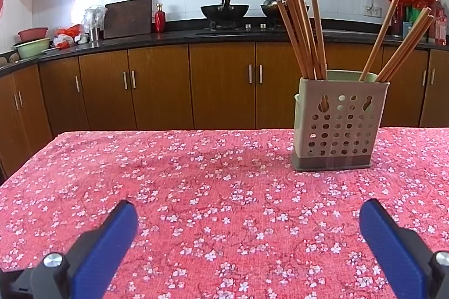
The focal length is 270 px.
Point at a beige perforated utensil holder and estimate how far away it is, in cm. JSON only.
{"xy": [339, 110], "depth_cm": 36.9}
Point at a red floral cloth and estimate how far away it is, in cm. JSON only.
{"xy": [249, 288], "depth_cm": 21.6}
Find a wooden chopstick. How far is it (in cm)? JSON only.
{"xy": [322, 59], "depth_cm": 33.0}
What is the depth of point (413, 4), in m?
1.682
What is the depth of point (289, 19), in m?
0.296
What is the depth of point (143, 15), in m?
1.856
